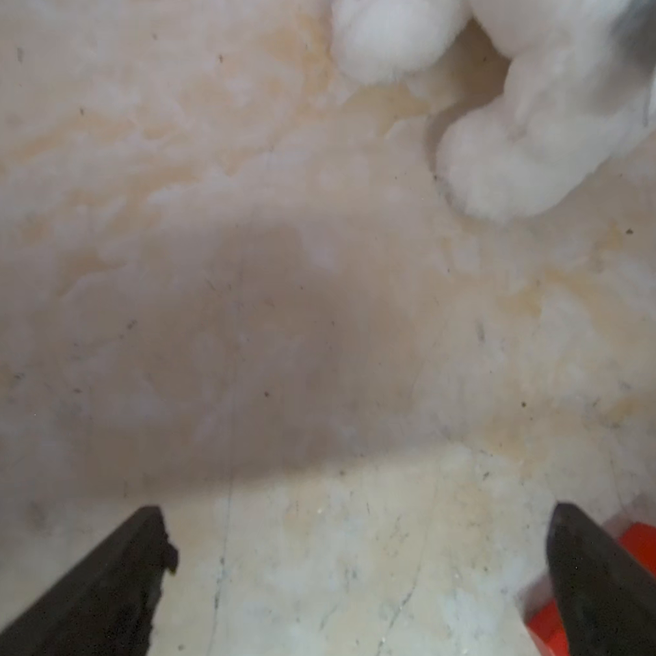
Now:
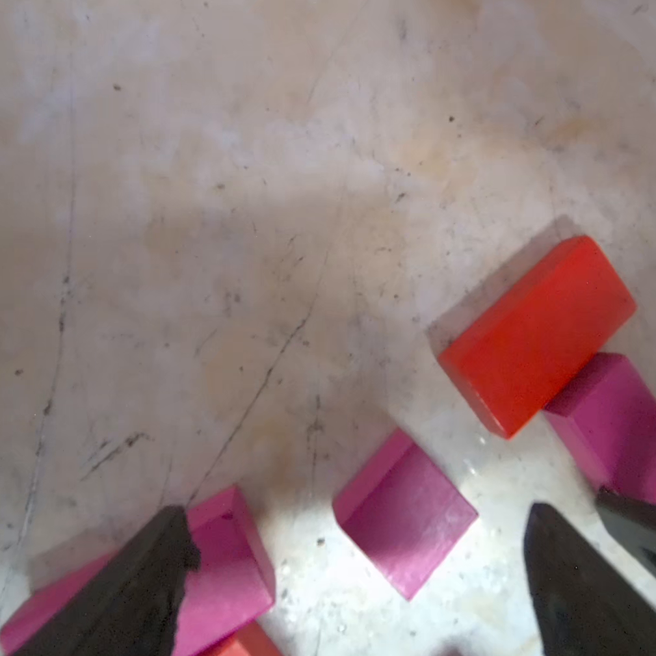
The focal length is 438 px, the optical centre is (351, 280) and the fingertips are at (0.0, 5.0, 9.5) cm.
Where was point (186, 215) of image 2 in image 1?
[315, 499]
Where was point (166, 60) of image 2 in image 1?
[303, 370]
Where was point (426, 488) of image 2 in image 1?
out of view
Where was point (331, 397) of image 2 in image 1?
out of view
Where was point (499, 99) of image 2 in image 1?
[562, 384]
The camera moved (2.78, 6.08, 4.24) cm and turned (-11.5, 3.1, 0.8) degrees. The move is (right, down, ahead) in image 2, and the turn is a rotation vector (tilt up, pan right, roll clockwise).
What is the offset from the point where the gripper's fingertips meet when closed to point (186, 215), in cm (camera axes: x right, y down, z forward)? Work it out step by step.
Same point in image 1: (315, 499)
Lens distortion: small, but non-square pixels can throw off triangulation
Depth by eye ≈ 13.1 cm
Right of the camera = (x - centre x) * depth / focal length = (186 - 351) * 13.1 / 438 = -4.9 cm
Down from the camera = (y - centre y) * depth / focal length = (215 - 280) * 13.1 / 438 = -1.9 cm
Offset = (right, down, depth) - fingertips = (-4.9, -1.9, 13.1) - (0.0, 5.0, 9.5) = (-4.9, -6.9, 3.6) cm
Would the fingertips close on that exact spot? no
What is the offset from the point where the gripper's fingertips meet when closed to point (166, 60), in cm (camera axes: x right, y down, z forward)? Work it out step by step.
Same point in image 1: (303, 370)
Lens distortion: small, but non-square pixels can throw off triangulation
Depth by eye ≈ 13.3 cm
Right of the camera ≈ -5.6 cm
Down from the camera ≈ -6.3 cm
Offset = (right, down, depth) - fingertips = (-5.6, -6.3, 13.3) - (0.0, 5.0, 9.5) = (-5.6, -11.3, 3.8) cm
Would the fingertips close on that exact spot? no
